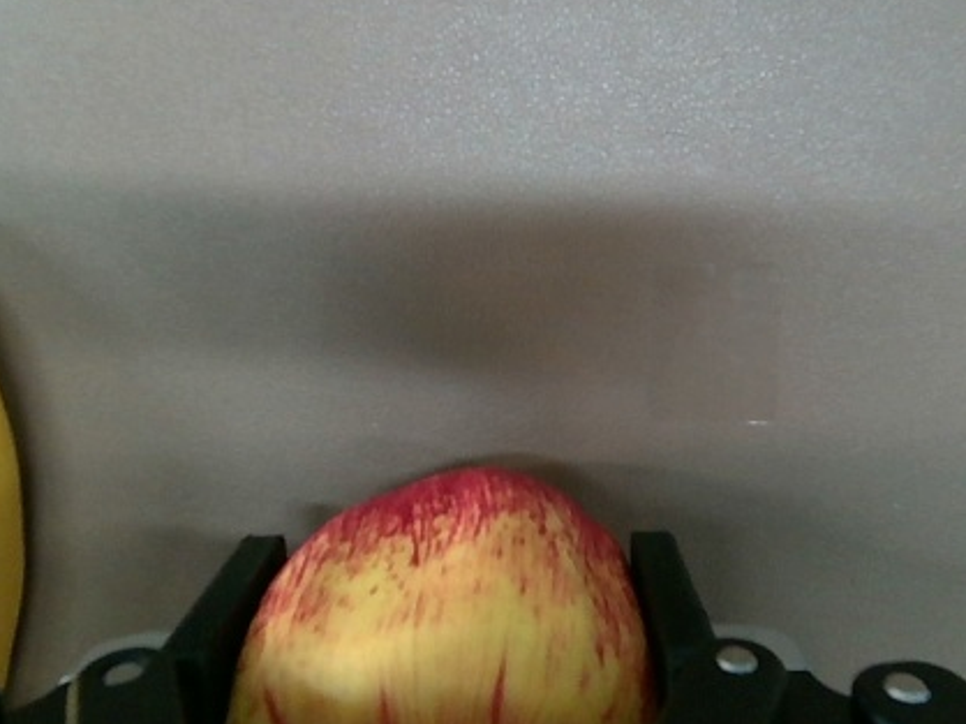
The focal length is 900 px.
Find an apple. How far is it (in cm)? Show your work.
Location: (449, 637)
Edge pixels: (253, 624), (641, 624)
Apparent span = 641 - 253 = 388 px
Physical span ≈ 5.5 cm
Depth = focal length * physical span / apparent span = 900 * 5.5 / 388 = 12.8 cm
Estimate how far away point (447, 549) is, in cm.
12.6
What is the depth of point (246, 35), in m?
0.166
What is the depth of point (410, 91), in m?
0.165
